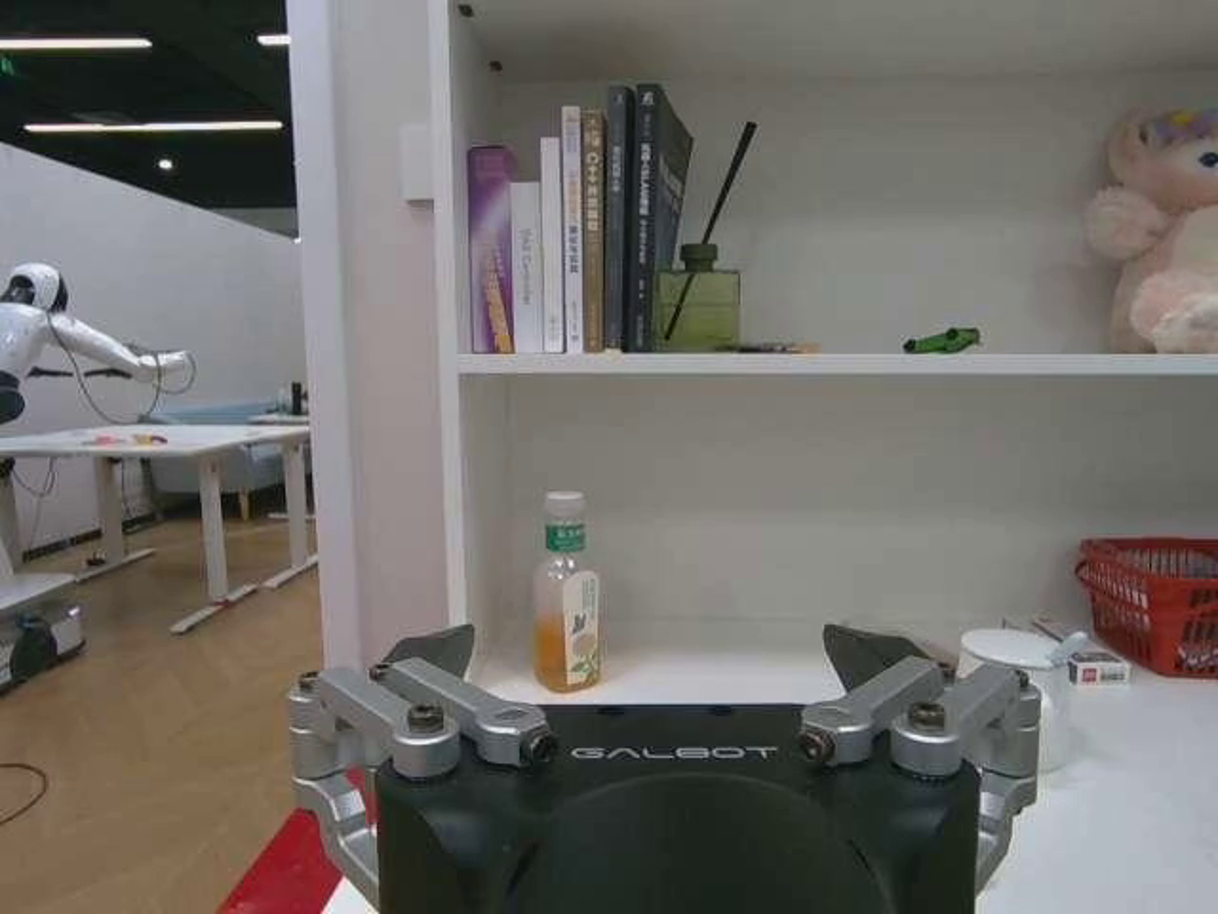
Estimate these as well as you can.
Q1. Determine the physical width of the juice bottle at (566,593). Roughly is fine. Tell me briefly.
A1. About 67 mm across.

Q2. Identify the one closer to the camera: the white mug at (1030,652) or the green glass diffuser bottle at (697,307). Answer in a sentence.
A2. I'd say the white mug.

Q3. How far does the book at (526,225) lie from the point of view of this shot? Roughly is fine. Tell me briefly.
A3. Maybe 754 mm.

